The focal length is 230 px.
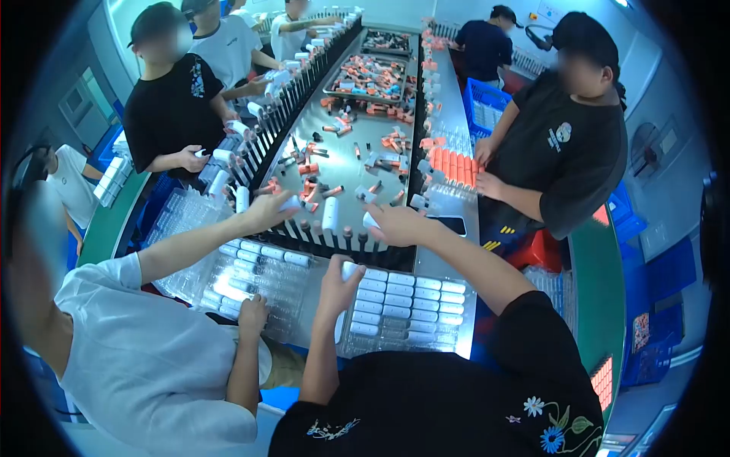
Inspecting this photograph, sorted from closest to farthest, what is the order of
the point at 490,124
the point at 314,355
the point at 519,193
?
the point at 314,355, the point at 519,193, the point at 490,124

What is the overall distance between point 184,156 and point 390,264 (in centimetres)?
81.9

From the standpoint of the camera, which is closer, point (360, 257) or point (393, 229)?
point (393, 229)

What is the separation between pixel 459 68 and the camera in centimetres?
163.8

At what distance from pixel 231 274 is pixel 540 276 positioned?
1.317 meters

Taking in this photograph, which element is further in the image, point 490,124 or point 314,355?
point 490,124

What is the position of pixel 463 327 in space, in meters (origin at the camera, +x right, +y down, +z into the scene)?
(0.303, 0.292, 0.620)

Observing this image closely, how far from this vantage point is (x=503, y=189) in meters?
0.708

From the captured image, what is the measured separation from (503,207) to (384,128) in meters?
0.610

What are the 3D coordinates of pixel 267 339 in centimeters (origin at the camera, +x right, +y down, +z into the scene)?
(-28.8, 32.3, 60.5)

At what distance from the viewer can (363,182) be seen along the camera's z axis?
834 millimetres

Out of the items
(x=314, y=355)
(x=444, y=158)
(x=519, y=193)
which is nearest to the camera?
(x=314, y=355)

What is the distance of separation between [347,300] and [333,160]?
24.09 inches

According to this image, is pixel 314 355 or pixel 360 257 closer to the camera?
pixel 314 355

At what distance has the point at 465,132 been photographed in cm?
98.8

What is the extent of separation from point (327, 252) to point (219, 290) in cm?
39.9

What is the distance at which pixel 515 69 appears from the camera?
103.4cm

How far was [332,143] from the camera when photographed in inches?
36.87

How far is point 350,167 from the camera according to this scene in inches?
34.49

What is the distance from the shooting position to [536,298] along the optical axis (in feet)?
0.927

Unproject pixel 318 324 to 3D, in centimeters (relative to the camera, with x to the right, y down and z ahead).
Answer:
(-8.2, 17.2, 40.3)

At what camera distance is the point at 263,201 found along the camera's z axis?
18.72 inches

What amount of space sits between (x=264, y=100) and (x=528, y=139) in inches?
44.81
